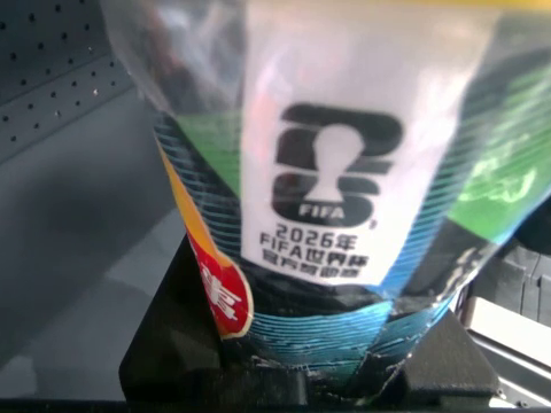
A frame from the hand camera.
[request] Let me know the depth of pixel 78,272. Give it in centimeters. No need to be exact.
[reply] 28 centimeters.
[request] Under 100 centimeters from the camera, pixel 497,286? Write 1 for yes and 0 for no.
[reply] 1
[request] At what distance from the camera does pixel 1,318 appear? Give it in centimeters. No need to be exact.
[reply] 25 centimeters.
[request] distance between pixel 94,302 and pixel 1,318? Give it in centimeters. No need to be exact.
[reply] 6 centimeters.
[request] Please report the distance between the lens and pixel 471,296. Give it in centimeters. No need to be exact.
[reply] 48 centimeters.
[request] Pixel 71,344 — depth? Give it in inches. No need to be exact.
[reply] 10 inches.
